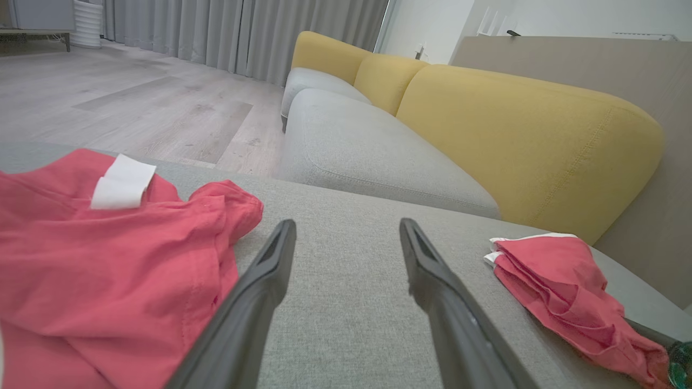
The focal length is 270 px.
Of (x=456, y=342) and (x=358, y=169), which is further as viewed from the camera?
(x=358, y=169)

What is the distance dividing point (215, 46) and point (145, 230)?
3.59 m

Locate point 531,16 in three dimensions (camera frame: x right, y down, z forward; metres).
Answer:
(1.050, -1.076, 1.426)

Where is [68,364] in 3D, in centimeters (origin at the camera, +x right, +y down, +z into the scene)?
(-11.8, 6.8, 10.4)

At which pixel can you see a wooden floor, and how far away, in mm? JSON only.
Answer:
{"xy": [135, 102], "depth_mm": 1416}

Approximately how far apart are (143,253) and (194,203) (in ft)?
0.16

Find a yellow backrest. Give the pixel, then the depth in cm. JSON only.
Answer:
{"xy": [514, 124], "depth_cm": 76.2}

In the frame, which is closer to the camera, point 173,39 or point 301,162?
point 301,162

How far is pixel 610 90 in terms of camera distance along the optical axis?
0.80 m

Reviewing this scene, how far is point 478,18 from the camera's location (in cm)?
155.2

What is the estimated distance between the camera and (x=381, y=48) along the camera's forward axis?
9.821ft

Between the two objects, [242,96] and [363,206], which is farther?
[242,96]

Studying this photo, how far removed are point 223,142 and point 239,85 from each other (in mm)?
1637

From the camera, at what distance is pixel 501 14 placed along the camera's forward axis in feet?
5.02

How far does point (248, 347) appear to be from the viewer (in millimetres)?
61

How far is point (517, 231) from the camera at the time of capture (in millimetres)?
457

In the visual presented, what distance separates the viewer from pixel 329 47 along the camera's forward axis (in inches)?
94.84

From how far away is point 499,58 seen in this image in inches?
50.47

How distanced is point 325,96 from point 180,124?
0.79 metres
